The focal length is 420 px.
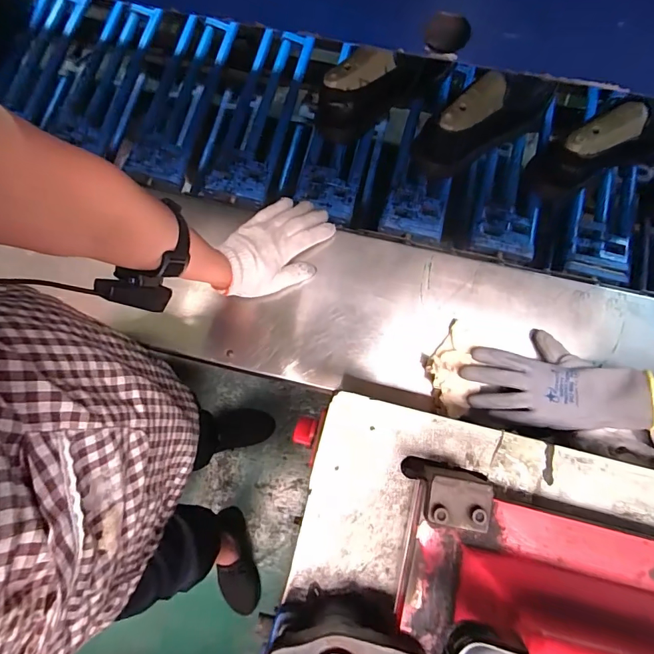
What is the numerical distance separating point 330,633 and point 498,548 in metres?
0.141

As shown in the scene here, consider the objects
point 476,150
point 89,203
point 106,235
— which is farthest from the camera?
point 476,150

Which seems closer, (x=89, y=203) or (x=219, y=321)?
(x=89, y=203)

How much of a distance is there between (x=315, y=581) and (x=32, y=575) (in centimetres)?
21.3

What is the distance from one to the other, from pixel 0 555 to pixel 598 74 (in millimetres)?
451

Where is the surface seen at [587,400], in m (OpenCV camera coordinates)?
(0.313, 0.088, 0.495)

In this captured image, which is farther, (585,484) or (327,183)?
(327,183)

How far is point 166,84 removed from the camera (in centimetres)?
96.5

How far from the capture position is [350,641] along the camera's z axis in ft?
0.991

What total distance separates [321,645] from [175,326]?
0.427 metres

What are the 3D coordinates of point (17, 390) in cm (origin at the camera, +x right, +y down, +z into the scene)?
(-22.0, 4.5, 30.3)

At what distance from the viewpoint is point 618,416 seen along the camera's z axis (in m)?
0.487

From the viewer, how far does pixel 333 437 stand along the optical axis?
39.6cm

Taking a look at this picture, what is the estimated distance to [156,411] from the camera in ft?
1.550

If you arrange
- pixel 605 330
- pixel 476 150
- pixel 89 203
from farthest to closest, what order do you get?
pixel 476 150, pixel 605 330, pixel 89 203

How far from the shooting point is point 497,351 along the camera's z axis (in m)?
0.531

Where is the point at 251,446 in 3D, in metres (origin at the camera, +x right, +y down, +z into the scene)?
(-0.227, 0.357, 1.268)

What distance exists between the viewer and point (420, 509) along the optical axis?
0.340 metres

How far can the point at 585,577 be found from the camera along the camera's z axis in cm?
31.5

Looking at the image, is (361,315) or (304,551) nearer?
(304,551)

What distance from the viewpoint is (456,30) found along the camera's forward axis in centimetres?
24.5

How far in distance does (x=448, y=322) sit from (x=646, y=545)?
314 millimetres

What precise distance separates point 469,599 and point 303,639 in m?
0.125
